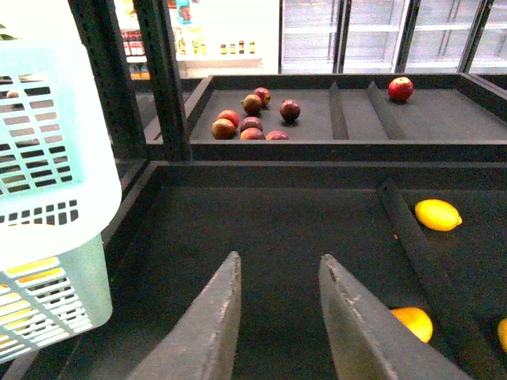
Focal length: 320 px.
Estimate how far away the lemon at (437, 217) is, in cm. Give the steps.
Real size ≈ 6.9 cm
Edge pixels: (434, 230), (442, 200)
Size in the image = √((442 − 434)² + (230 − 200)²) = 31 px
Depth = focal length × real size ÷ size in the image = 320 × 6.9 ÷ 31 = 71.2 cm
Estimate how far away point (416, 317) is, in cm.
48.4
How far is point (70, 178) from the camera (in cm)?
42.9
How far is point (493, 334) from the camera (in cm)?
7.3
